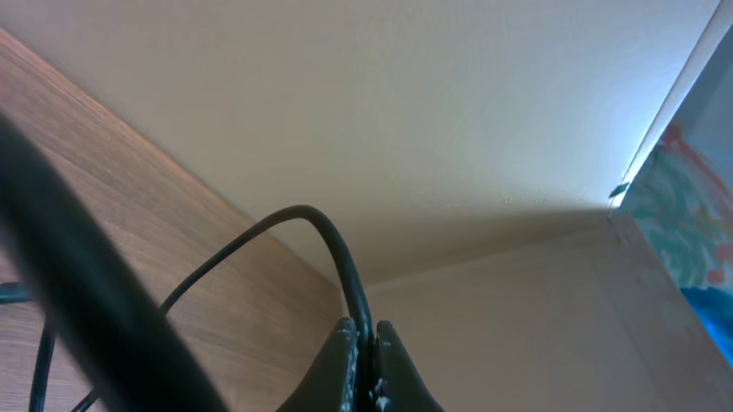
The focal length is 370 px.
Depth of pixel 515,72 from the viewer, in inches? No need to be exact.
19

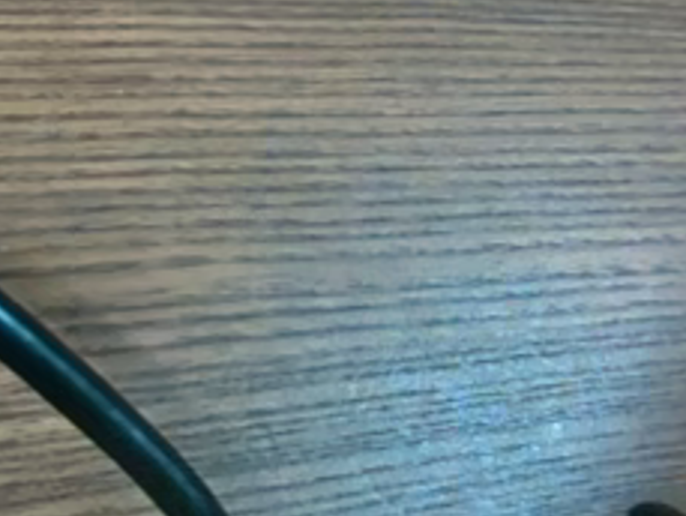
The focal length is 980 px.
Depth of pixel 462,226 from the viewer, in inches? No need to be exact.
6

